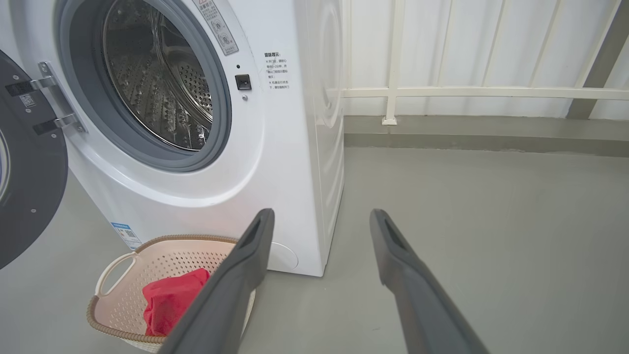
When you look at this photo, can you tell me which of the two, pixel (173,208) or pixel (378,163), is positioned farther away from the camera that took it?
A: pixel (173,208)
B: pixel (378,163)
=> B
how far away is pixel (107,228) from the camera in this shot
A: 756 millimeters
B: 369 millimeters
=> A
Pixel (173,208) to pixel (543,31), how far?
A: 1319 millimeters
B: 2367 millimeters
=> A
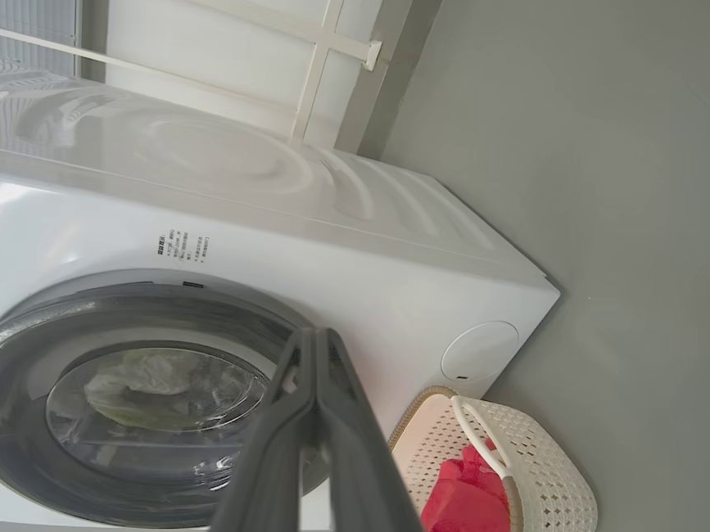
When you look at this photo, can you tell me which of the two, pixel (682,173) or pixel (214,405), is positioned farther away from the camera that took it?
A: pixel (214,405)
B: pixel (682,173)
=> A
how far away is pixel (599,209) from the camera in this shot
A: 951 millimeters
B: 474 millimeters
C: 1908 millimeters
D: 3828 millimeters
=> B
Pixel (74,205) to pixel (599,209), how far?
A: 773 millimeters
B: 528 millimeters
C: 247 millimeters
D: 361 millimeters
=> B
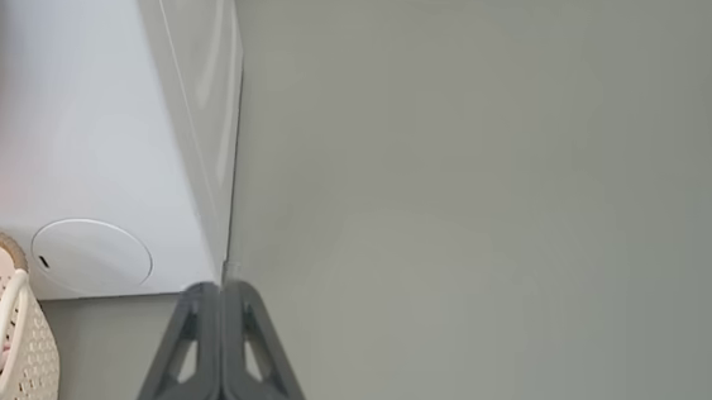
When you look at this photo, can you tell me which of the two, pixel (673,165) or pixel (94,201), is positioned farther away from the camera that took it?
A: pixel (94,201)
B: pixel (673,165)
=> B
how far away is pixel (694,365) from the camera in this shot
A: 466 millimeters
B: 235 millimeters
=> A
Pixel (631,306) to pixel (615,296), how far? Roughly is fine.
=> 13 millimeters
